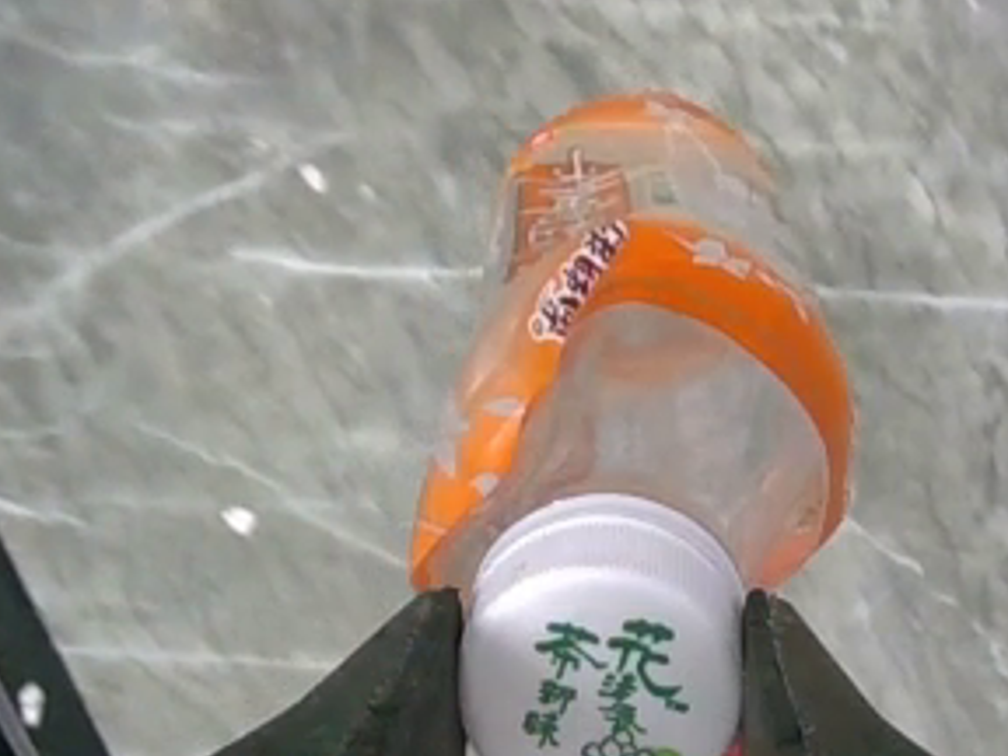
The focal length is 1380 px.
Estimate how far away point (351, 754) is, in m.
0.10
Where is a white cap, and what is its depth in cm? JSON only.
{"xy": [603, 603], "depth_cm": 13.6}
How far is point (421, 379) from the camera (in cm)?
40.7
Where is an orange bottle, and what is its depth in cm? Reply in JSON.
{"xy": [642, 456], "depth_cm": 16.3}
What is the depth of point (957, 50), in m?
0.38
